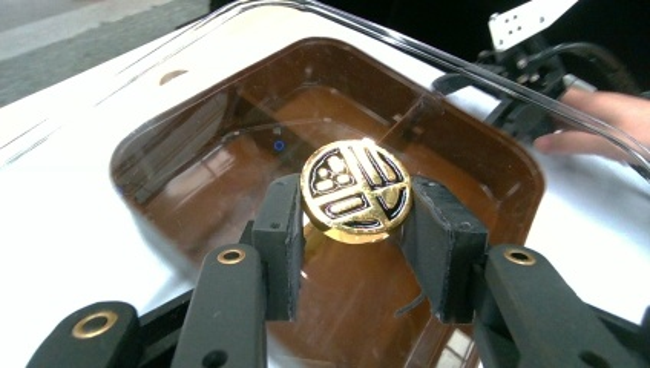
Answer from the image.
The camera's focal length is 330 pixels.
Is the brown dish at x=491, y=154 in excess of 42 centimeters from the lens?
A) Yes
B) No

B)

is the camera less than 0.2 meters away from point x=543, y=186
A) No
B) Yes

A)

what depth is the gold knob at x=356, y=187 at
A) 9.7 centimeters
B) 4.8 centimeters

A)

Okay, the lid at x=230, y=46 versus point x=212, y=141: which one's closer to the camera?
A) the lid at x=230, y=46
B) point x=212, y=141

B)

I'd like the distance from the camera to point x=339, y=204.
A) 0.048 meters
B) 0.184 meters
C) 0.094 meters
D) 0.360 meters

C)

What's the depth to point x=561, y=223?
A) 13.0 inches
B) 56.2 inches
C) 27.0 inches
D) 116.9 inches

A)

